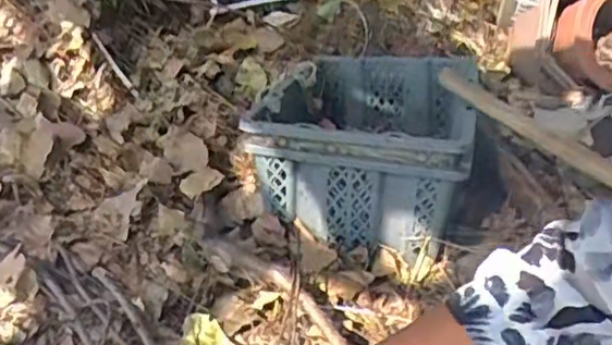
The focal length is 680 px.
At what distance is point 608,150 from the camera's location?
1.412m

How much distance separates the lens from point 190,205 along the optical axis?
124.9 cm

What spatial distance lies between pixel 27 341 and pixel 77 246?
0.597 ft

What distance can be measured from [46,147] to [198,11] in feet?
1.912

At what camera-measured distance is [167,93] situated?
142.4 centimetres

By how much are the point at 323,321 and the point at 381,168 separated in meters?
0.253

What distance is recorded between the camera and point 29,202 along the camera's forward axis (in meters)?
1.234

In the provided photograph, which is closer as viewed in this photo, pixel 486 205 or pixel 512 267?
pixel 512 267

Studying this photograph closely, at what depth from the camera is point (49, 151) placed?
1290 mm

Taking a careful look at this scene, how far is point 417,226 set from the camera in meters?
1.098

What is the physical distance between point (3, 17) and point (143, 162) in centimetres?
54.7

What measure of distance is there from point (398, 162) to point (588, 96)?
723 millimetres

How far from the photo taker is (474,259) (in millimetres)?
1115

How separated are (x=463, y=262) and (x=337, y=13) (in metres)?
0.918

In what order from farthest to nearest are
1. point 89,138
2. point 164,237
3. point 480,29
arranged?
1. point 480,29
2. point 89,138
3. point 164,237

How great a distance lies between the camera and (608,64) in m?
1.638

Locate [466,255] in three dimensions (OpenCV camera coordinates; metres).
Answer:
(0.260, 0.134, 1.110)

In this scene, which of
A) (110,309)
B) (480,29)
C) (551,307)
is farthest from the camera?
(480,29)

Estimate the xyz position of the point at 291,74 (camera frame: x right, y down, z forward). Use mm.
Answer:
(-29, -193, 1344)

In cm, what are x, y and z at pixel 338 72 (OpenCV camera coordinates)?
(7.0, -21.8, 149.0)

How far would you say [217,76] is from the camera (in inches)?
56.60

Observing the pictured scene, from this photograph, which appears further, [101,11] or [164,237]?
[101,11]
